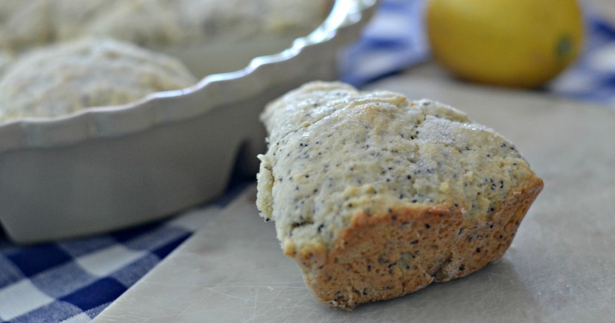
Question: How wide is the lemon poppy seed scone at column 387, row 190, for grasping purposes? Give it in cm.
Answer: 9.0

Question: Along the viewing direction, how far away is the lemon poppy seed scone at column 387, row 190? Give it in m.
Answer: 0.290

